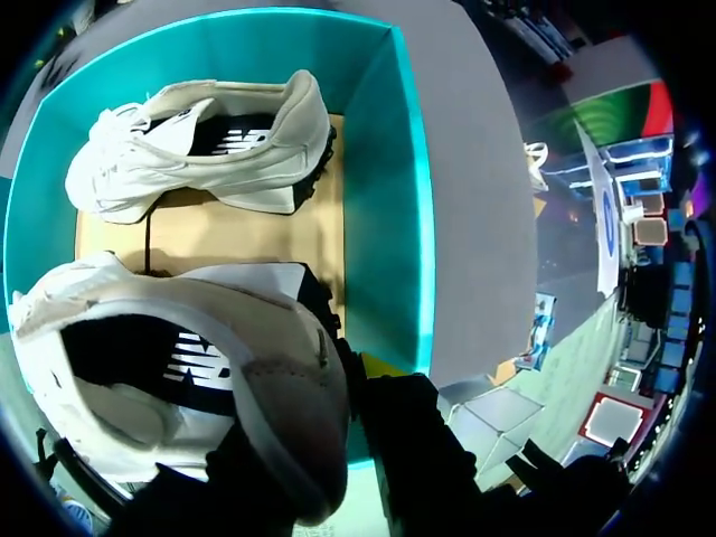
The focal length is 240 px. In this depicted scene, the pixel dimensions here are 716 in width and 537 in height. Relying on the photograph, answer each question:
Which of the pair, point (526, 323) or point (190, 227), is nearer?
point (190, 227)

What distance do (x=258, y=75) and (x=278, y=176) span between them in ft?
0.368

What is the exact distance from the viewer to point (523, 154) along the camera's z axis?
1.100 ft

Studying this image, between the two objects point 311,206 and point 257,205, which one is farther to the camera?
point 311,206

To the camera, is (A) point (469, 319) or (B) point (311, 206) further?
(A) point (469, 319)

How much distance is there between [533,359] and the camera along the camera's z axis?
1056 mm

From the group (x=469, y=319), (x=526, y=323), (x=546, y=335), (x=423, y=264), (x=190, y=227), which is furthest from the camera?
(x=546, y=335)

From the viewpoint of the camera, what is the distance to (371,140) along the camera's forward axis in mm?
156

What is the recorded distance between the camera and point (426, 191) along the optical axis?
10.8 cm

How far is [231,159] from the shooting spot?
0.119m

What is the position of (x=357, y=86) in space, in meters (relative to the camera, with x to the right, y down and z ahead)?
(0.007, -0.171, 0.176)

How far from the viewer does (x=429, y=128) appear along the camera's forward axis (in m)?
0.269

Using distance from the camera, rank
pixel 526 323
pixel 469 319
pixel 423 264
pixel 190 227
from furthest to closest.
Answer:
pixel 526 323, pixel 469 319, pixel 190 227, pixel 423 264

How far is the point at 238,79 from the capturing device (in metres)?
0.147

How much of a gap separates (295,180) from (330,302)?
4.79 inches

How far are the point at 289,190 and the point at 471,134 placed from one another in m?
0.299

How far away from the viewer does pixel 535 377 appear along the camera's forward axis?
1.545m

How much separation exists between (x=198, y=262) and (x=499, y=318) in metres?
0.412

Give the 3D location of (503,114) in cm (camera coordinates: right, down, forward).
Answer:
(30.5, -30.4, 32.1)

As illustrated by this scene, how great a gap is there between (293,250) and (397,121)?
0.149 m

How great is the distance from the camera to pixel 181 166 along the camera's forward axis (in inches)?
4.25

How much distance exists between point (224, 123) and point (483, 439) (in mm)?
1215

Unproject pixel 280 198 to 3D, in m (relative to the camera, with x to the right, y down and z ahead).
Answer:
(-0.060, -0.059, 0.192)
